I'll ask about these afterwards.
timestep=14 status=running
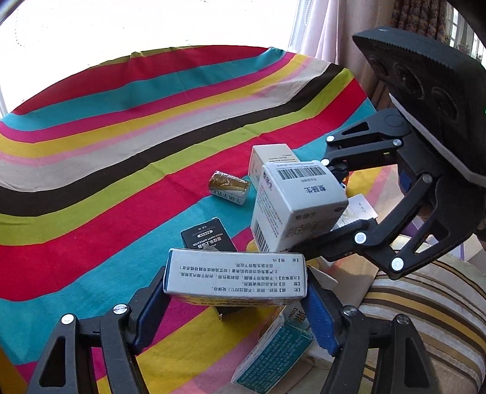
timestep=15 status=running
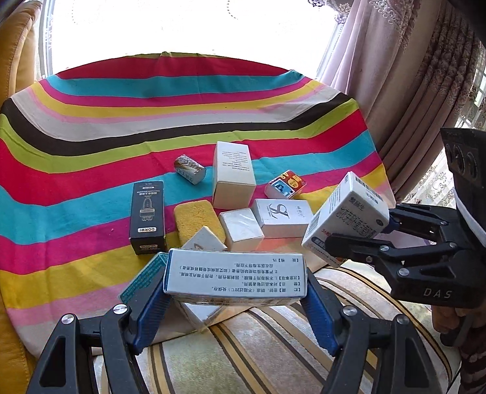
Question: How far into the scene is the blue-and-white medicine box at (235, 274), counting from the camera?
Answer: 9.4 cm.

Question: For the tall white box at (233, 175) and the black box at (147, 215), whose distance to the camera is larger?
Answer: The tall white box.

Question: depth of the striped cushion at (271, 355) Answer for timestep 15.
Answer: 12.1 cm.

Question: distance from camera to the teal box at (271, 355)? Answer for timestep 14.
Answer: 10.9 cm.

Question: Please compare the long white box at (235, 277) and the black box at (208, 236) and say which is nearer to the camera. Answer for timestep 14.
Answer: The long white box.

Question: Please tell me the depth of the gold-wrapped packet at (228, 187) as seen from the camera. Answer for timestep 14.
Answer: 23.5 cm.

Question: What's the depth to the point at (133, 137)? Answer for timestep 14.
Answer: 32.6 cm.

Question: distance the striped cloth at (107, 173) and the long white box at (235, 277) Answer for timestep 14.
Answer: 27.1 cm.

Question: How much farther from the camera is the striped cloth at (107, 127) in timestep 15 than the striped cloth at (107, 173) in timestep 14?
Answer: 9.2 cm.

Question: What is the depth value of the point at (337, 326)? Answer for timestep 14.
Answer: 6.2 cm.

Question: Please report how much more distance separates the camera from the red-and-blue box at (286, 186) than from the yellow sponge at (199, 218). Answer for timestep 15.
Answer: 8.0 cm.

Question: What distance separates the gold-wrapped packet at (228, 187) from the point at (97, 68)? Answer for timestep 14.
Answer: 41.9 cm.

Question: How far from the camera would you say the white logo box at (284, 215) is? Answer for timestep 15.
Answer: 25.4 cm.

